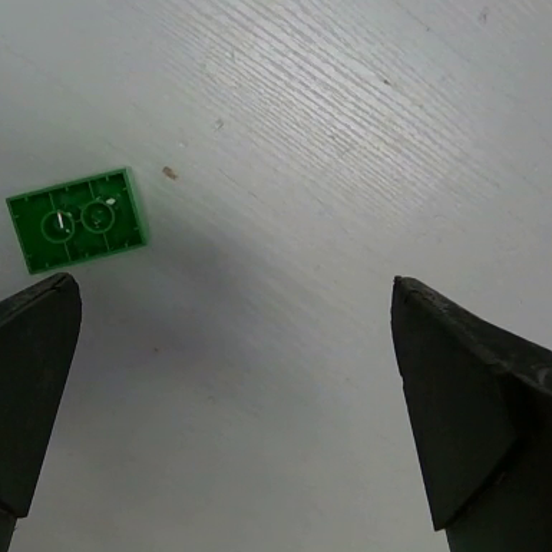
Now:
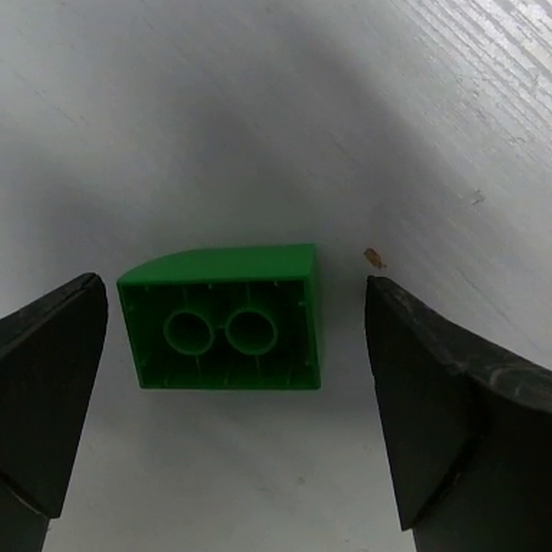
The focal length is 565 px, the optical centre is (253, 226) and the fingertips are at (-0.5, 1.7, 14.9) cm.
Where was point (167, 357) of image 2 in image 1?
[45, 248]
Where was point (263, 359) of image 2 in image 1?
[108, 234]
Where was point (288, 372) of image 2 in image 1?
[126, 238]
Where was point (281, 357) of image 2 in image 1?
[119, 228]
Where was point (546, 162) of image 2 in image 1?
[250, 97]
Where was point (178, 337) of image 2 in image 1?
[50, 232]
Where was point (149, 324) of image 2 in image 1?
[31, 226]
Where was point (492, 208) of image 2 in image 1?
[229, 129]
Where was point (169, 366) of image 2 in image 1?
[47, 254]
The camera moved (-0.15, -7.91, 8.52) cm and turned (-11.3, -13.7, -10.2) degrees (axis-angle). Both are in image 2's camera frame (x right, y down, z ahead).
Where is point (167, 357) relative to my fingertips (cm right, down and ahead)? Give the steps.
In image 1: (45, 248)
Lens distortion: small
With the camera's turn undone = (45, 248) rotated by (11.3, 13.7, 10.2) degrees = (195, 114)
Parallax in y = 114 - 357 = -243 px
Pixels from centre = 114 - 226 = -112 px
Depth = (focal length * move down - pixels from centre * move ahead) / parallax = (565 * (-7.91) - (-112) * 8.52) / (-243) = (-4469.15 - (-954.24)) / (-243) = -3514.91 / (-243) = 14.5 cm
Right of the camera = (x - centre x) * depth / focal length = (167 - 253) * 14.5 / 565 = -2.2 cm
Down from the camera = (y - centre y) * depth / focal length = (357 - 226) * 14.5 / 565 = 3.4 cm
From the fingertips = (right, down, depth) - fingertips = (-2.2, 3.4, 14.5) - (-0.5, 1.7, 14.9) = (-1.7, 1.7, -0.4) cm
Would the fingertips close on that exact spot? yes
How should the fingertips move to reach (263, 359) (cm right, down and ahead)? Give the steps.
In image 1: (108, 234)
Lens distortion: small
With the camera's turn undone = (108, 234) rotated by (11.3, 13.7, 10.2) degrees = (255, 109)
Parallax in y = 109 - 359 = -250 px
Pixels from centre = 109 - 226 = -117 px
Depth = (focal length * move down - pixels from centre * move ahead) / parallax = (565 * (-7.91) - (-117) * 8.52) / (-250) = (-4469.15 - (-996.84)) / (-250) = -3472.31 / (-250) = 13.9 cm
Right of the camera = (x - centre x) * depth / focal length = (263 - 253) * 13.9 / 565 = 0.2 cm
Down from the camera = (y - centre y) * depth / focal length = (359 - 226) * 13.9 / 565 = 3.3 cm
From the fingertips = (right, down, depth) - fingertips = (0.2, 3.3, 13.9) - (-0.5, 1.7, 14.9) = (0.7, 1.6, -1.0) cm
Would the fingertips close on that exact spot? yes
